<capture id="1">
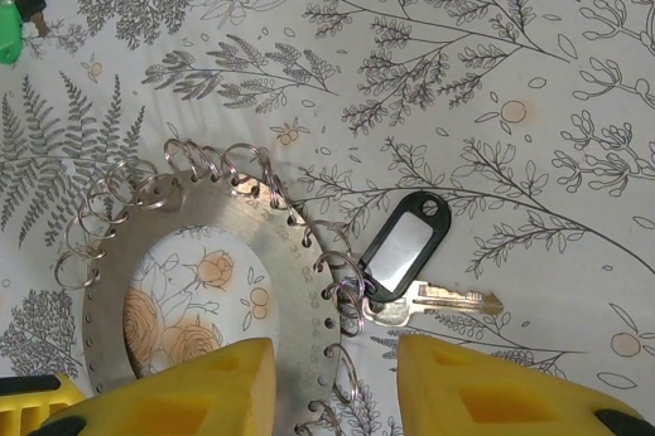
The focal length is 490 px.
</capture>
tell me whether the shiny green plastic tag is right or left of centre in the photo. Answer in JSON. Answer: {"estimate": "left"}
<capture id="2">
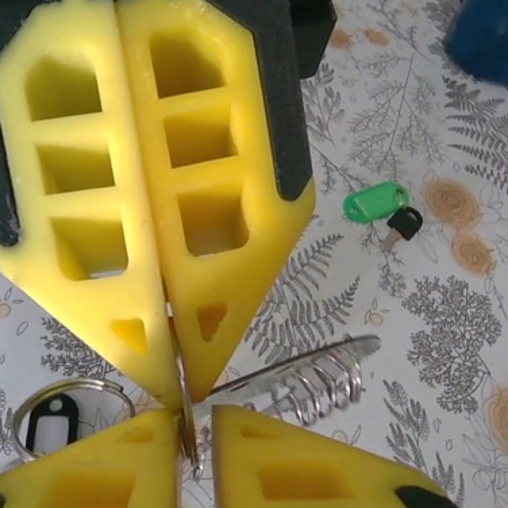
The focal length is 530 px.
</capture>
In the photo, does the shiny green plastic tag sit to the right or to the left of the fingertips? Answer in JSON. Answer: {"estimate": "right"}
